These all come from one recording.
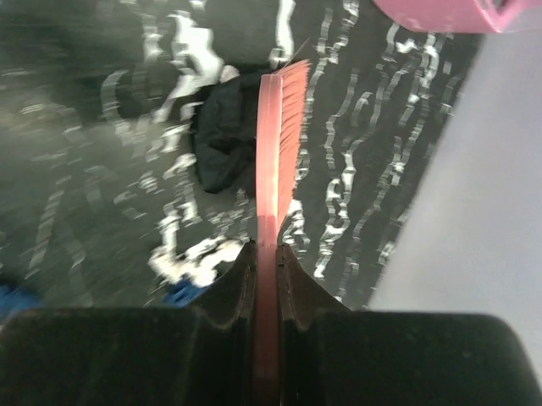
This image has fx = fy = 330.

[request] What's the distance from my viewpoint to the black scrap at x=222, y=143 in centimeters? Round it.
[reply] ~22 centimeters
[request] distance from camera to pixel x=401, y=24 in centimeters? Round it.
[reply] ~23 centimeters
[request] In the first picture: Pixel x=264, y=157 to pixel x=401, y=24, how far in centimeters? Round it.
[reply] ~17 centimeters
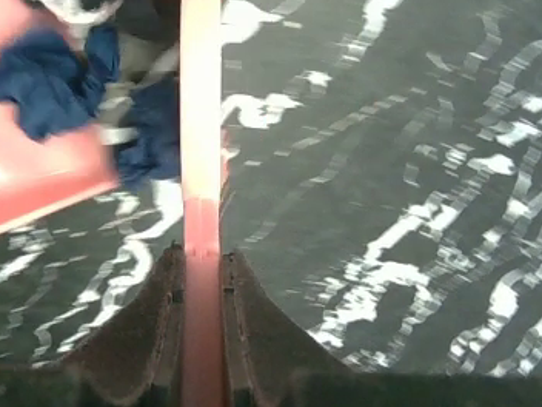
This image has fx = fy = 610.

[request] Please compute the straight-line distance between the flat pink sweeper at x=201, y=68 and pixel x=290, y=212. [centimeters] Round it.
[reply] ~19 centimeters
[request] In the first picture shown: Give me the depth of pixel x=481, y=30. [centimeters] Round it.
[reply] ~20 centimeters
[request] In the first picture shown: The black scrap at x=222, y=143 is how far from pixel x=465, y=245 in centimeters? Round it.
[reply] ~30 centimeters
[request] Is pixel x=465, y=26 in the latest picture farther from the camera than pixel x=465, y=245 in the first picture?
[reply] Nope
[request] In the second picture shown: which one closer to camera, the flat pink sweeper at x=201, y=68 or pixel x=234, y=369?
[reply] Pixel x=234, y=369
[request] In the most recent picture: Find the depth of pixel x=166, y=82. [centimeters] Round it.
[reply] ~25 centimeters
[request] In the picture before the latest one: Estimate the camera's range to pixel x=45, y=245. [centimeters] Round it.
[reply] ~20 centimeters
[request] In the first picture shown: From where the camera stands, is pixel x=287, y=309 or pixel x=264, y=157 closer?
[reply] Pixel x=287, y=309
